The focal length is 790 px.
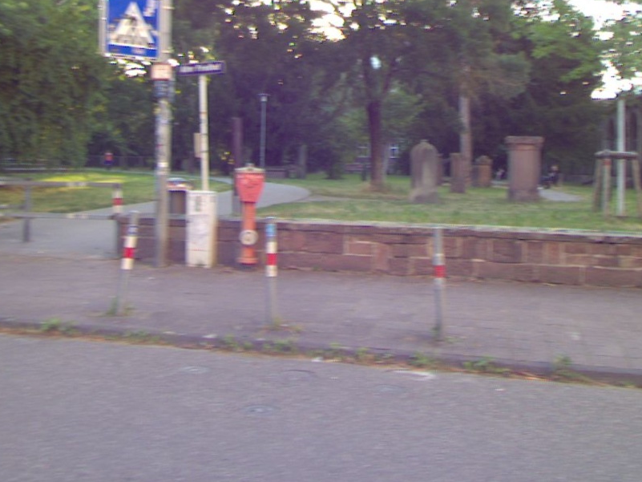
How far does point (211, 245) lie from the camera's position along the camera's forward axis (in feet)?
33.7

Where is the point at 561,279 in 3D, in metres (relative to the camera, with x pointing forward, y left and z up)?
(9.20, -2.75, -0.41)

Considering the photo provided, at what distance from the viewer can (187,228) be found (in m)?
10.1

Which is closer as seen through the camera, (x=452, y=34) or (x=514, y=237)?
(x=514, y=237)

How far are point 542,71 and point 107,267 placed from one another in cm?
4024

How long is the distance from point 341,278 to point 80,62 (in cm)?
1764

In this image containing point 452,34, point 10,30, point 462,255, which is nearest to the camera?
point 462,255

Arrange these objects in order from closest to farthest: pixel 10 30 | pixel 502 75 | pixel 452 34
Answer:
pixel 10 30 < pixel 452 34 < pixel 502 75

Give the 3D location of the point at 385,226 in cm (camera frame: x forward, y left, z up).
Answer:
(981, -80, 18)

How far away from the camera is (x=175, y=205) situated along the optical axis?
11575mm

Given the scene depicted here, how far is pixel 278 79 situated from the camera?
53.3 m

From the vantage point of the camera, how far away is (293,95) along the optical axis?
54744mm

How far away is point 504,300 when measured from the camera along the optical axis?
8193 mm

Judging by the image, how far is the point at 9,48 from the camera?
21.9 meters

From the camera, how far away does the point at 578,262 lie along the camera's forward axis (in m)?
9.37

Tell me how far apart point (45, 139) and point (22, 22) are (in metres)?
3.46

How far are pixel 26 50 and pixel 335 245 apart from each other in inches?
613

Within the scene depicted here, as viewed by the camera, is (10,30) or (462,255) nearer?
(462,255)

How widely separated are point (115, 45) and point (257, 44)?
1684cm

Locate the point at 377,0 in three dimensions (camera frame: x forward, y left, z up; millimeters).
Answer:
(24031, -1775, 7179)

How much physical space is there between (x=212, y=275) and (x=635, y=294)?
15.2 ft

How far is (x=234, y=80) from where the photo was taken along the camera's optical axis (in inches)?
2085

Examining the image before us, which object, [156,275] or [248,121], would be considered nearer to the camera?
[156,275]
